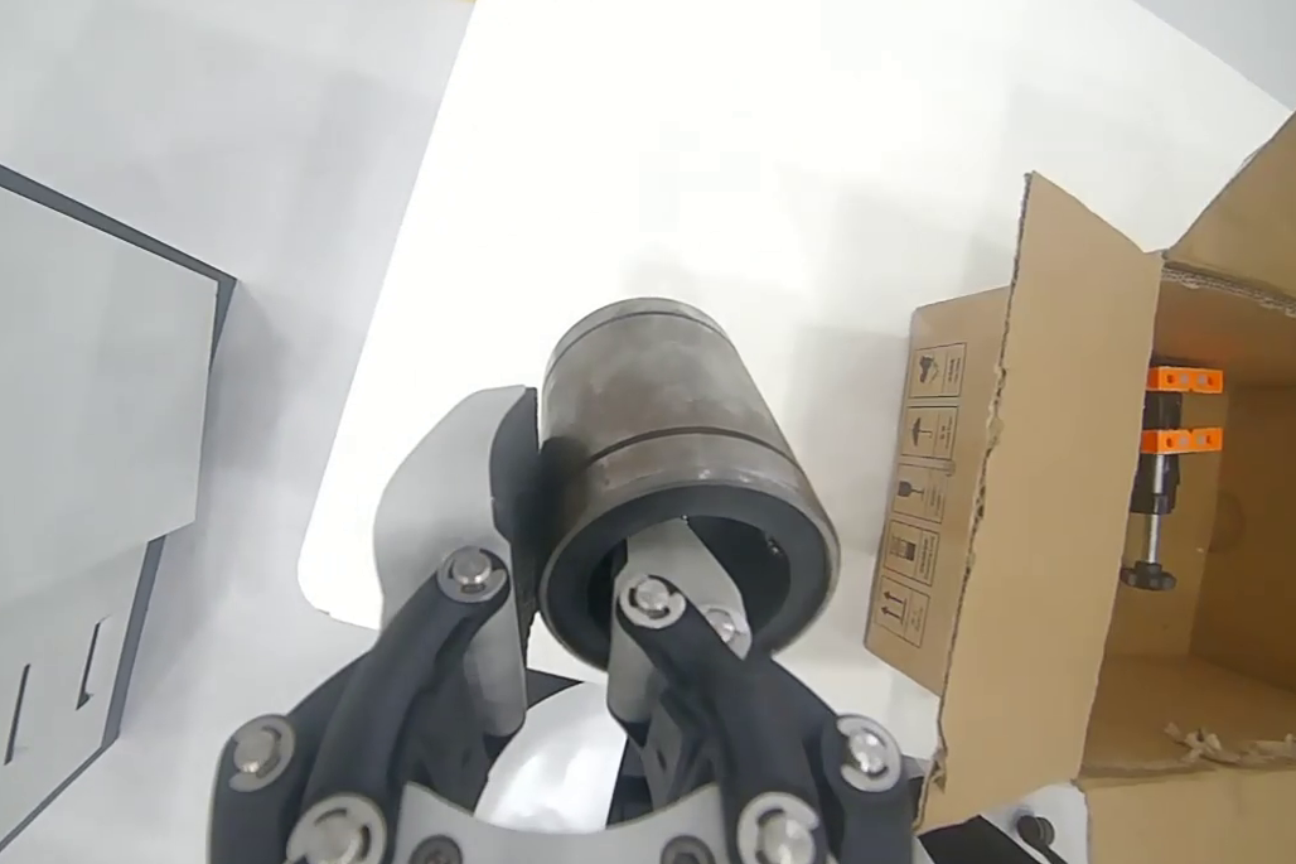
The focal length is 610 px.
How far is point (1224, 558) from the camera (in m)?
0.436
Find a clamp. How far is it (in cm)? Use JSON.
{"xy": [1166, 447], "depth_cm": 38.2}
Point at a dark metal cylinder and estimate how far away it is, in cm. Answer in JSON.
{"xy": [671, 420], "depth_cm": 10.9}
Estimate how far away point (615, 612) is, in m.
0.093
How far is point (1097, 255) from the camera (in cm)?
21.3
